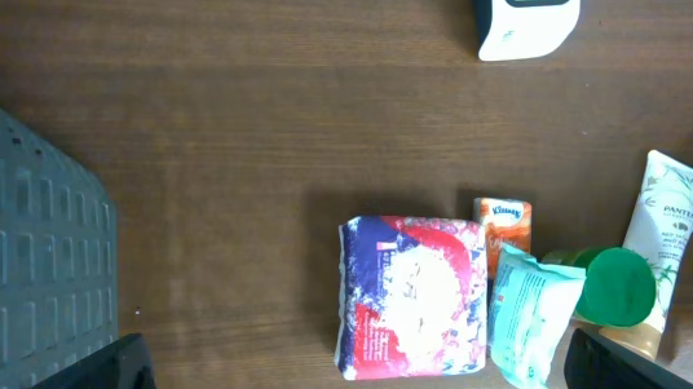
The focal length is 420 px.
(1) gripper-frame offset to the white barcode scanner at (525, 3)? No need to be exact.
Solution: 6in right, 3in up, 14in forward
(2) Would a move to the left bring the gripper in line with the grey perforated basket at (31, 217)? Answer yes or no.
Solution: yes
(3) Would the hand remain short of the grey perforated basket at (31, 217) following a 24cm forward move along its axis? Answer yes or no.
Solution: no
